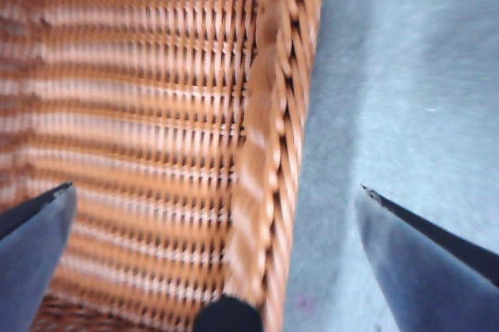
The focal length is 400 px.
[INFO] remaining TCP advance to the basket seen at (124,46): 11.0 cm
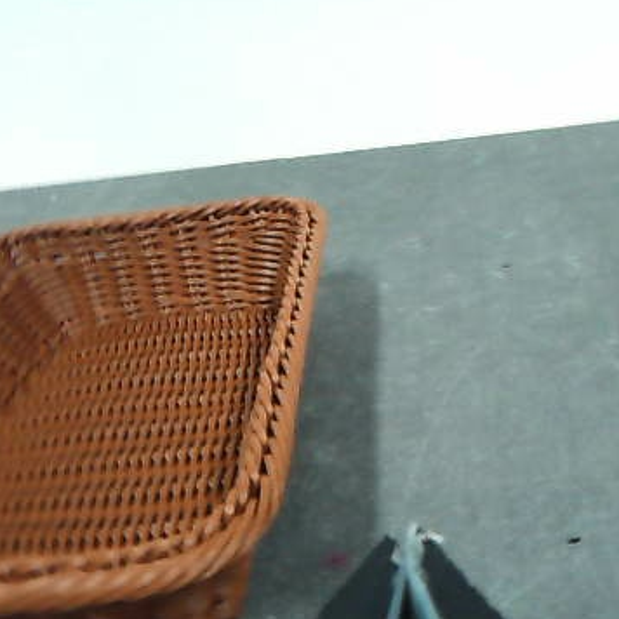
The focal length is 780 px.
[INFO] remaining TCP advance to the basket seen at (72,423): 22.7 cm
